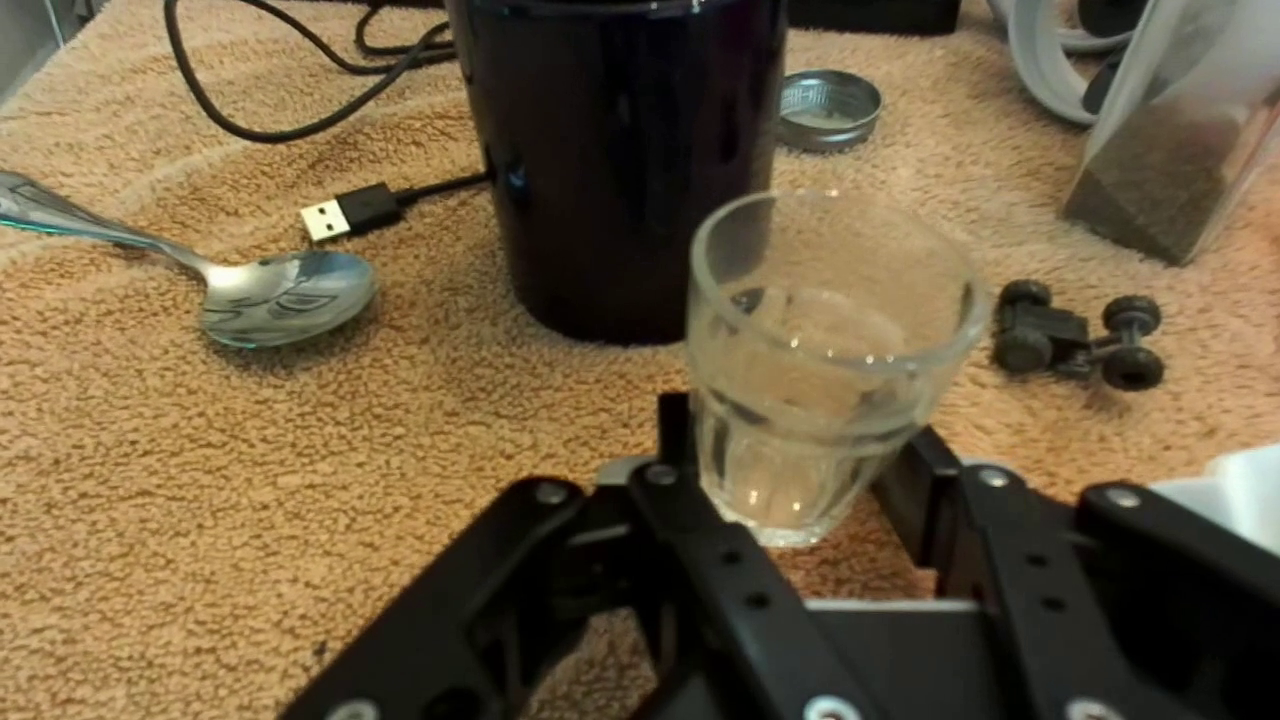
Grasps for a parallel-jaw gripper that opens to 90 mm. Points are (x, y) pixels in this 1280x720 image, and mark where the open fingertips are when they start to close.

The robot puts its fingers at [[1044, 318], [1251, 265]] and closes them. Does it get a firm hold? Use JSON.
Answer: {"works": false, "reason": "finger_hits_object"}

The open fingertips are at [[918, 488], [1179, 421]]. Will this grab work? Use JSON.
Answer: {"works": false, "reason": "slips"}

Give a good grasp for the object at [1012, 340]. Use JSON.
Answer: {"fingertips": [[958, 336], [1183, 355]]}

